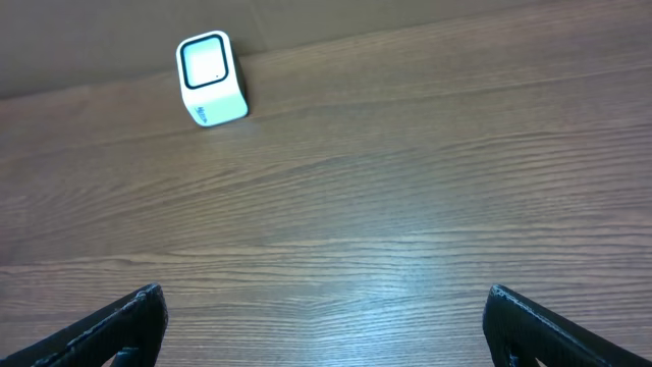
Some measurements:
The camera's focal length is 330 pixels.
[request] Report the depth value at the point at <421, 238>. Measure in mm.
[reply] 389 millimetres
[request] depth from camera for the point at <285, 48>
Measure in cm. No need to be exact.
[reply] 61 centimetres
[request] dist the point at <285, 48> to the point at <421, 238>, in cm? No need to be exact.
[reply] 43 centimetres
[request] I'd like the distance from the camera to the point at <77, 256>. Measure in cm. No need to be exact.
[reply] 47 centimetres
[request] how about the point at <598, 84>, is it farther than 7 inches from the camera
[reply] Yes
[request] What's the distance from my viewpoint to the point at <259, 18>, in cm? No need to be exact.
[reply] 57 centimetres
